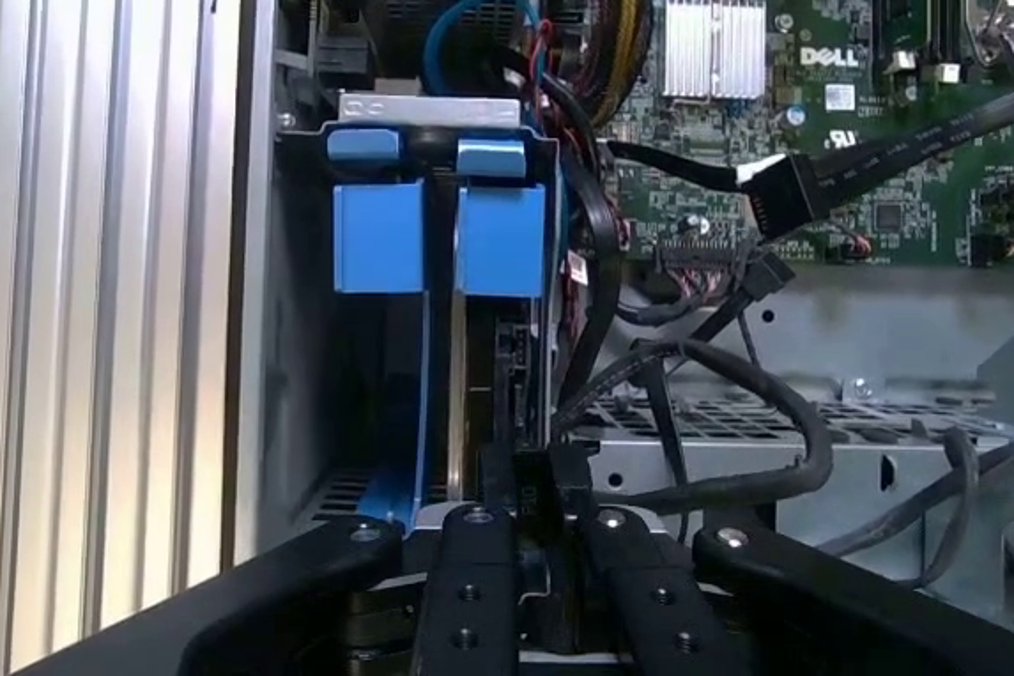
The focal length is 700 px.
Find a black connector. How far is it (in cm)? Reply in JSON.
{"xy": [784, 193], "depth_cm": 13.6}
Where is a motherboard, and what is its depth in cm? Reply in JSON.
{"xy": [868, 55], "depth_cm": 30.8}
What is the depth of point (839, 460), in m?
0.224
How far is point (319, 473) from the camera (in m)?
0.232
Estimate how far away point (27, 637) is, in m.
0.315
